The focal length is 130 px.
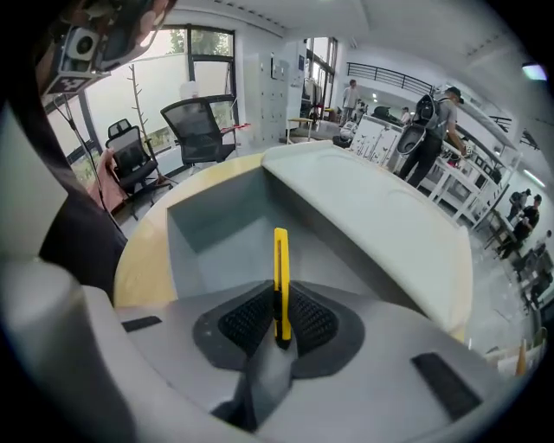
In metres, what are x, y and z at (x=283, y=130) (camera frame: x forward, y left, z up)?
(2.977, -0.096, 2.256)

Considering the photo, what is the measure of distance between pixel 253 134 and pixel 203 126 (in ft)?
6.367

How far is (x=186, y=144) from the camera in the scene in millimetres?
1032

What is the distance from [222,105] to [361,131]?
10.469 feet

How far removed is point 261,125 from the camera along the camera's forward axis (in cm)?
238.3

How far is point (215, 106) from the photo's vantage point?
80.39 inches

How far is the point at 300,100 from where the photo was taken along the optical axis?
2.811 m

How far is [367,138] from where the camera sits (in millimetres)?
232

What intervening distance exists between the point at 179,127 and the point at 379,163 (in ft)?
5.025

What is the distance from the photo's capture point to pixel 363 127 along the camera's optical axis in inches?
8.90

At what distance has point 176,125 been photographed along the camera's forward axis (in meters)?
0.876

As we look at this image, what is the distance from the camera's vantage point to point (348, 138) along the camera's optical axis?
5.146 ft

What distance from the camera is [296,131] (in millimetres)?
3178

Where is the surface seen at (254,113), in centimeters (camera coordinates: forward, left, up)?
(225.7, 53.1, 216.5)

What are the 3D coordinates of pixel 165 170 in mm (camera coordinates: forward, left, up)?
(1655, 1854, 785)
